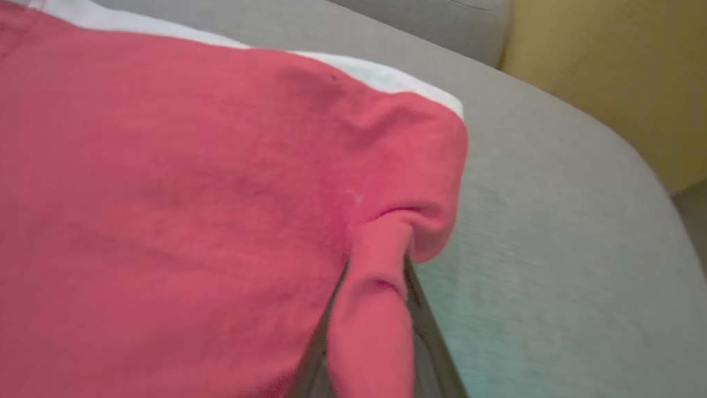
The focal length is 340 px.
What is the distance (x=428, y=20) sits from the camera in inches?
15.66

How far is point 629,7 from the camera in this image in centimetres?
31.0

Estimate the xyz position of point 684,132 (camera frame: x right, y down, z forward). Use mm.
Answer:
(373, -77, 361)

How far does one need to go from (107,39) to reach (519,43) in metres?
0.443

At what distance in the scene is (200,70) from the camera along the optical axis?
0.161m

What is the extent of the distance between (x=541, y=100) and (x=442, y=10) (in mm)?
176

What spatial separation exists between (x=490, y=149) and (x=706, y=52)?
269 mm

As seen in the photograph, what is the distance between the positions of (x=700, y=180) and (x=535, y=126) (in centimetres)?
35.4

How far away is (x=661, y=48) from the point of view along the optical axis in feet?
1.005

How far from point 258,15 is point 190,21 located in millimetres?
42

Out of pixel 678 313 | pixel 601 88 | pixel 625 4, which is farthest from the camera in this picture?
pixel 601 88

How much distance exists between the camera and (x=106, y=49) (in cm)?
16.3

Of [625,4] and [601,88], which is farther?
[601,88]

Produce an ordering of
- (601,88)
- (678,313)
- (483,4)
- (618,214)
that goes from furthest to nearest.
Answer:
(483,4), (601,88), (618,214), (678,313)

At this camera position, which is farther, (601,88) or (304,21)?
(601,88)

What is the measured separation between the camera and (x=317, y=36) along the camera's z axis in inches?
8.74

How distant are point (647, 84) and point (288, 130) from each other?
380 millimetres

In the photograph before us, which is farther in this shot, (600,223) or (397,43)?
(397,43)

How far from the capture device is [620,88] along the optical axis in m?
0.344

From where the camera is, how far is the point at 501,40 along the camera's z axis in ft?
1.413

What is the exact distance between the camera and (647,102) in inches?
13.54

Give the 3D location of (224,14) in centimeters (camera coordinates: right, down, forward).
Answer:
(-7.1, -10.1, 20.0)

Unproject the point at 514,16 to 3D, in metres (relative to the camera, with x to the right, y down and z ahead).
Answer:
(0.218, -0.246, 0.469)
